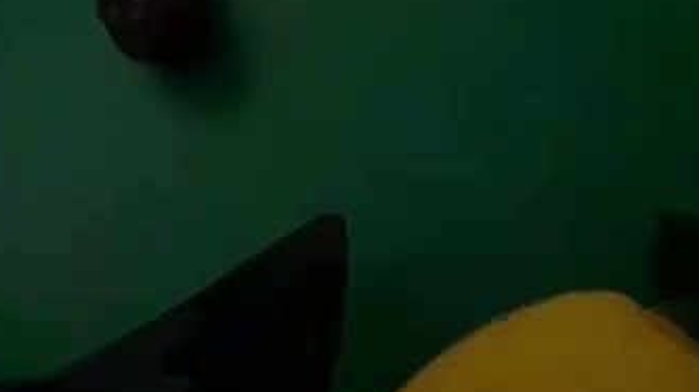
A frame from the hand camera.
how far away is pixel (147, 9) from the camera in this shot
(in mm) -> About 145 mm
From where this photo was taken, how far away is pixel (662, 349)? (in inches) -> About 2.7 in
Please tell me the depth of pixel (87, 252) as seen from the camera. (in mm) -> About 141 mm
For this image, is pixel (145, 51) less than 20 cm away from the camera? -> Yes
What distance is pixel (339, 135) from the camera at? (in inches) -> About 5.3 in
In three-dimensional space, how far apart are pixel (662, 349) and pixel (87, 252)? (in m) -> About 0.110 m
